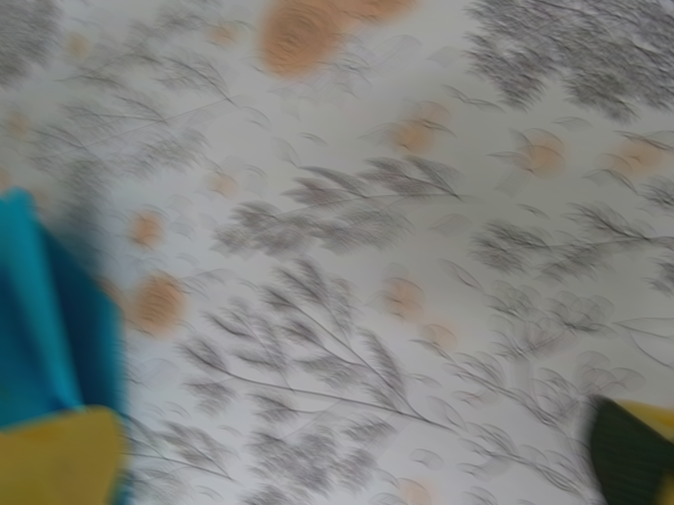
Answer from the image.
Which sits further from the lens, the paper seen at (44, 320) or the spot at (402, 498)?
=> The paper seen at (44, 320).
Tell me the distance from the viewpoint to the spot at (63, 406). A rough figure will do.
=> 9 inches.
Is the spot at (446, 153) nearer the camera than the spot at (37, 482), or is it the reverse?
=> The spot at (37, 482).
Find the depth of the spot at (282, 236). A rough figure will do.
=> 8 inches.
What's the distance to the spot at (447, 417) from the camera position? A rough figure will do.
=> 6 inches.
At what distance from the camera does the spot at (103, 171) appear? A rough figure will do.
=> 10 inches.
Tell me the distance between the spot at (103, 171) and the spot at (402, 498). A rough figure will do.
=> 8 inches.
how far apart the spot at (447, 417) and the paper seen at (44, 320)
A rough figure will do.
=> 7 inches.
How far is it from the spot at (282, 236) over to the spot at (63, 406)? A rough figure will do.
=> 5 inches.
